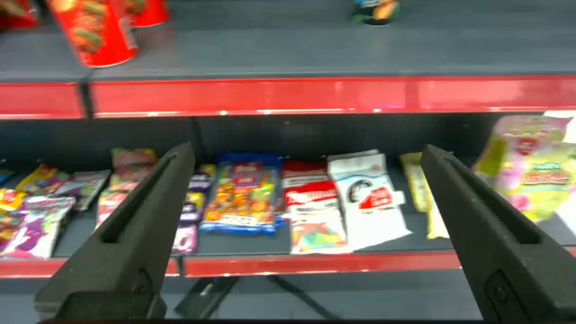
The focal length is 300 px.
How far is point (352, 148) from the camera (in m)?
0.784
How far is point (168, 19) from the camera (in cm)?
46.7
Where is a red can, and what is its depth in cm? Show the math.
Pixel: (94, 19)
Edge pixels: (67, 36), (129, 19)
Size in the image = sqrt((129 - 67)**2 + (36 - 19)**2) = 64 px
Actual size ~ 7.0 cm
Depth = focal length * actual size / size in the image = 300 * 7.0 / 64 = 32.8 cm
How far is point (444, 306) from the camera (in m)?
0.920
